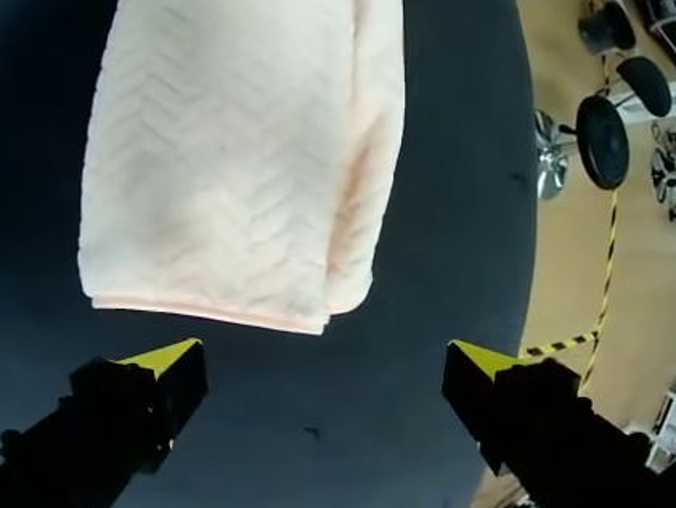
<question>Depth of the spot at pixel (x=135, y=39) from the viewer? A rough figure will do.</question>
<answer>16cm</answer>
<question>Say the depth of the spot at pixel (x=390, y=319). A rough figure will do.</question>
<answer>25cm</answer>
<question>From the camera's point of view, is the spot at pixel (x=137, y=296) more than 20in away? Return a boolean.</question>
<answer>false</answer>
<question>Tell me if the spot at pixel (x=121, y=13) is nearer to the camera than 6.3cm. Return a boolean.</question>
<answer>false</answer>
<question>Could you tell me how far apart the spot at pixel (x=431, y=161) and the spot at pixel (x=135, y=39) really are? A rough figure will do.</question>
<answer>23cm</answer>
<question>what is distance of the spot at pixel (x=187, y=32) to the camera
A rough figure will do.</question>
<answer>17cm</answer>
